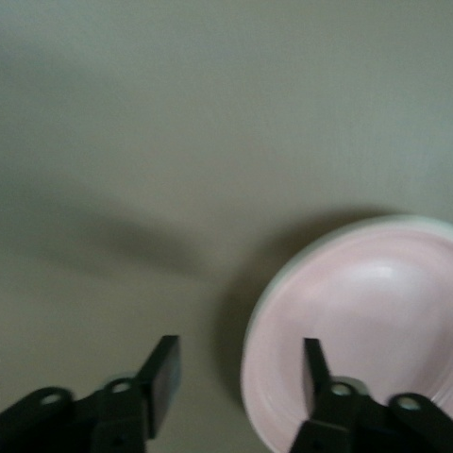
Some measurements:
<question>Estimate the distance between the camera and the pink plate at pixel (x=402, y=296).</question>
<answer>10.1 inches</answer>
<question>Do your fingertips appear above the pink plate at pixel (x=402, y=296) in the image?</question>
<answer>No</answer>
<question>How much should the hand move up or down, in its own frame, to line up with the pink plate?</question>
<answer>0.3 inches up</answer>
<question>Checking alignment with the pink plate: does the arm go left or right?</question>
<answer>Right</answer>
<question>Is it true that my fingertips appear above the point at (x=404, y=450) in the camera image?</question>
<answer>Yes</answer>
